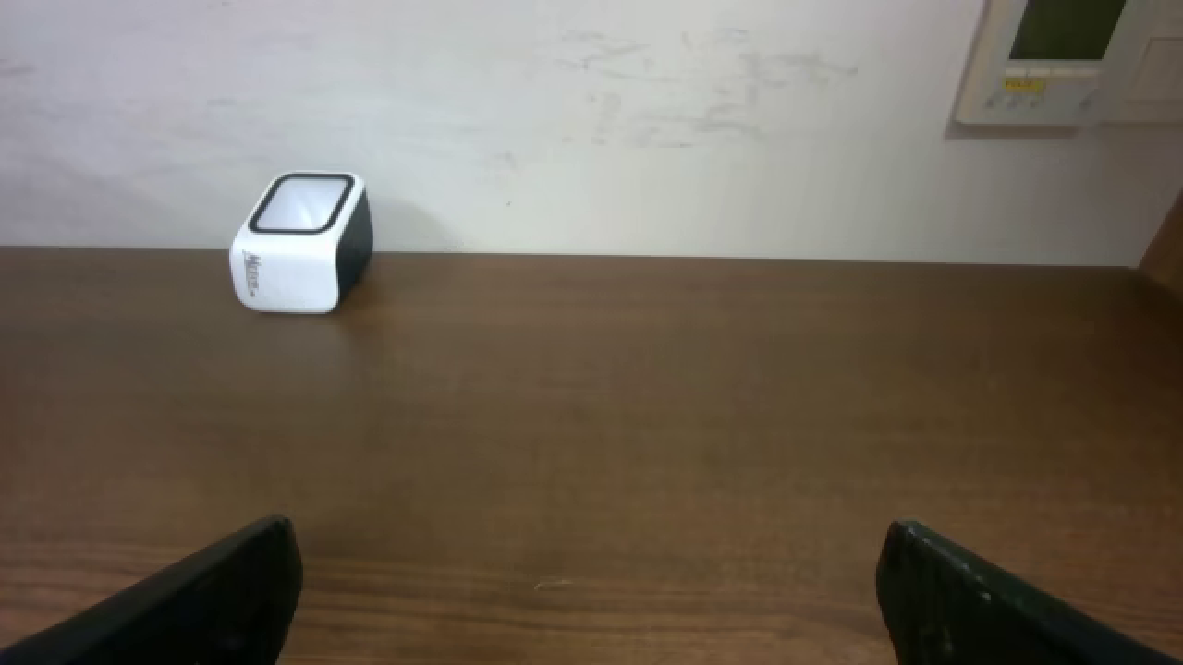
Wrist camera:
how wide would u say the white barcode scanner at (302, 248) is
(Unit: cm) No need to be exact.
roughly 12 cm
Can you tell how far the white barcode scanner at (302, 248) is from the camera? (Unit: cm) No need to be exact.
roughly 49 cm
